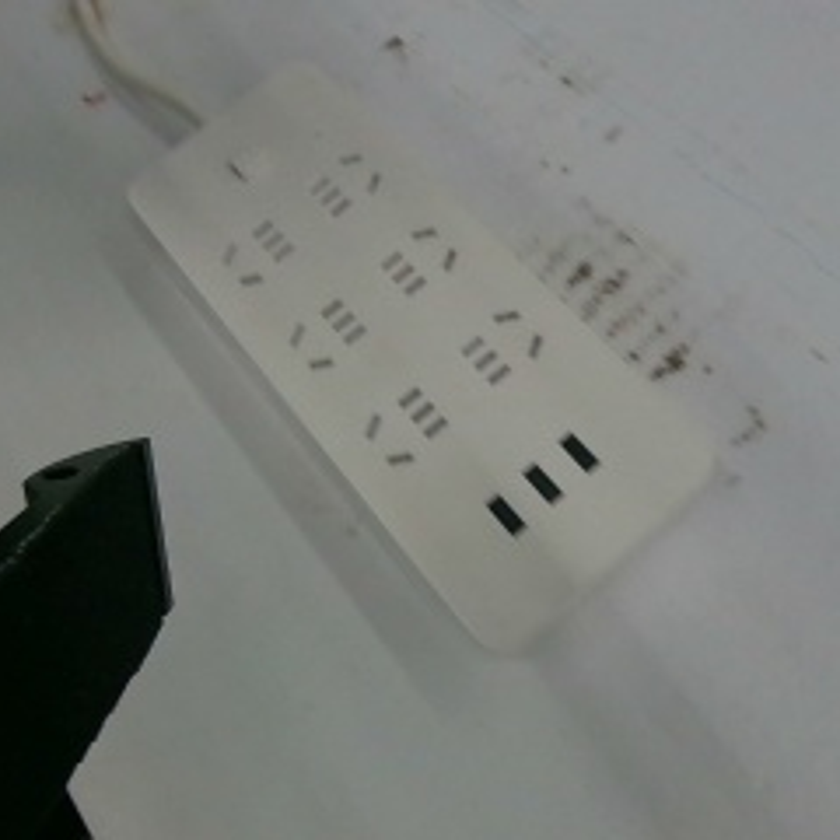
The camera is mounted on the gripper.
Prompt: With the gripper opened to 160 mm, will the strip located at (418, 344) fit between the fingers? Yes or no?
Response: yes

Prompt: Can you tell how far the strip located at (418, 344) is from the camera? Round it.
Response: about 0.24 m

